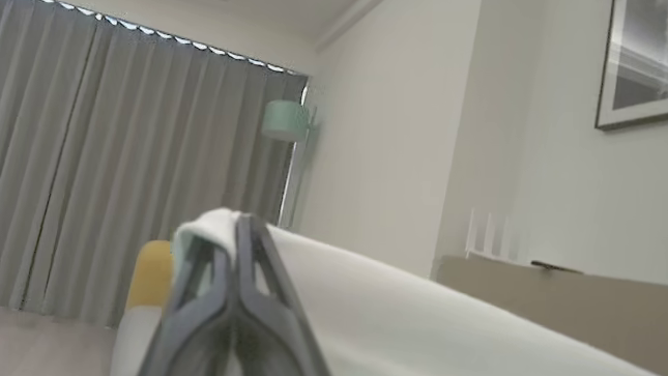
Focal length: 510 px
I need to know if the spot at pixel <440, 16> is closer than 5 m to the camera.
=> yes
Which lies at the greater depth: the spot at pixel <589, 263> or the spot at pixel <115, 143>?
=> spot at pixel <115, 143>
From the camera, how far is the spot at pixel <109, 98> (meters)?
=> 3.18
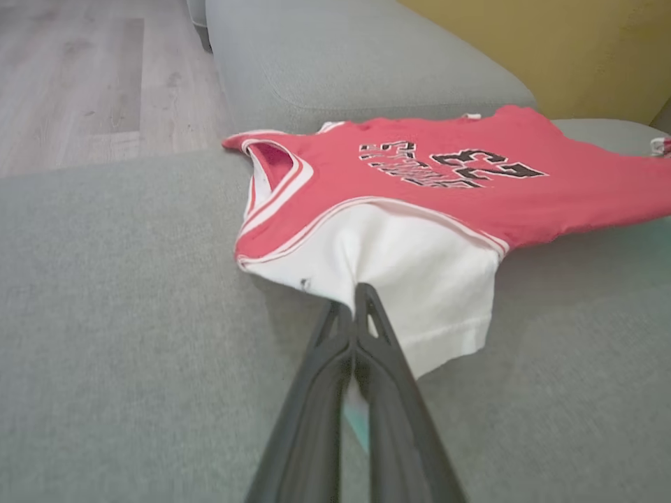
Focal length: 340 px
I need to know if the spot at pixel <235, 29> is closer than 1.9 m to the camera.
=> yes
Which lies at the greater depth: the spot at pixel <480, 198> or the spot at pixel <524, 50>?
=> spot at pixel <524, 50>
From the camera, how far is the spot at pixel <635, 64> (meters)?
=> 0.61
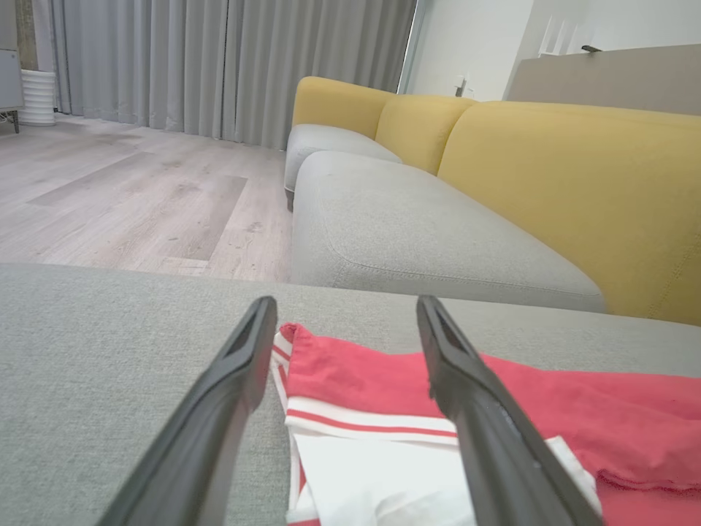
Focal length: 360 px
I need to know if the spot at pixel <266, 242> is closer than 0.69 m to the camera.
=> no
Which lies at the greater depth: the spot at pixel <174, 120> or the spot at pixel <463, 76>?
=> spot at pixel <174, 120>
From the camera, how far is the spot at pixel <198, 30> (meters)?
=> 2.96
